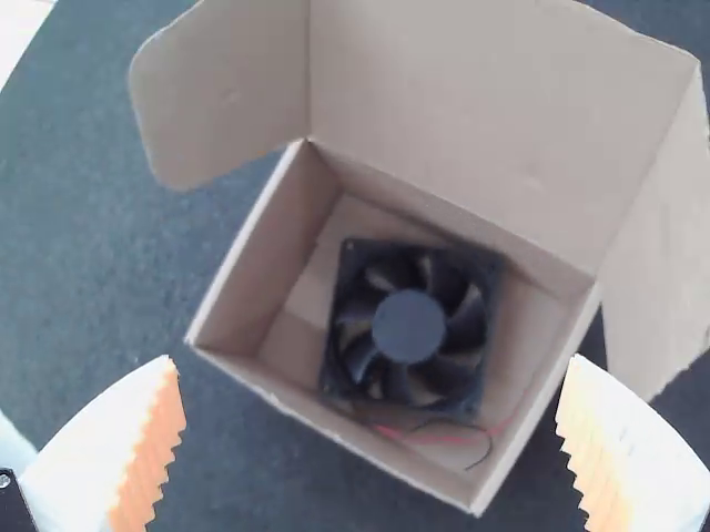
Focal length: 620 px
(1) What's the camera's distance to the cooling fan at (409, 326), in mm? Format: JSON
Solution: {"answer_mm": 340}
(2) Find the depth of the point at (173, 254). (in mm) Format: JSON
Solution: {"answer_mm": 416}
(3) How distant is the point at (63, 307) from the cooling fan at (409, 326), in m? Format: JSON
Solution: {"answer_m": 0.277}
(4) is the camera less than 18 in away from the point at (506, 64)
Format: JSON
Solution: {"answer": true}
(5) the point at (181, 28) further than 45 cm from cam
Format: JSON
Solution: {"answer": false}
